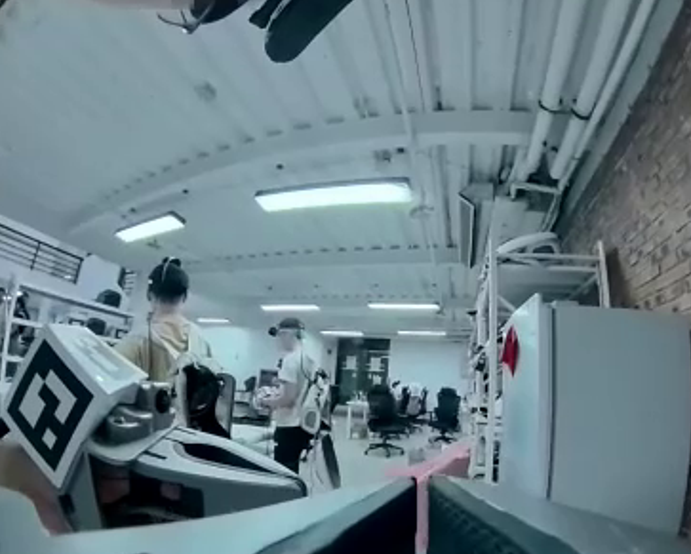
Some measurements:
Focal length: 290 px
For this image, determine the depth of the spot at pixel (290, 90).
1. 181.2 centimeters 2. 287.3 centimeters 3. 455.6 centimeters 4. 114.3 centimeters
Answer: 1
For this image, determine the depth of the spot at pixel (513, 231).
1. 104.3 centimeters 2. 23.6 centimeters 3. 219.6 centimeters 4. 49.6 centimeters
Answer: 3
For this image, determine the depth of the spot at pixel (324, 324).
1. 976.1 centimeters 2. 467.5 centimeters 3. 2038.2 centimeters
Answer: 2
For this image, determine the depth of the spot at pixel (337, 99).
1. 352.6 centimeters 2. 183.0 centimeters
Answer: 2
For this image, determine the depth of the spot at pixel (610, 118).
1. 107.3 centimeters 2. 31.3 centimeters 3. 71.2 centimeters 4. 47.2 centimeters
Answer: 1
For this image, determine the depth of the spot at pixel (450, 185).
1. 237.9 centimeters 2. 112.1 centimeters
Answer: 1
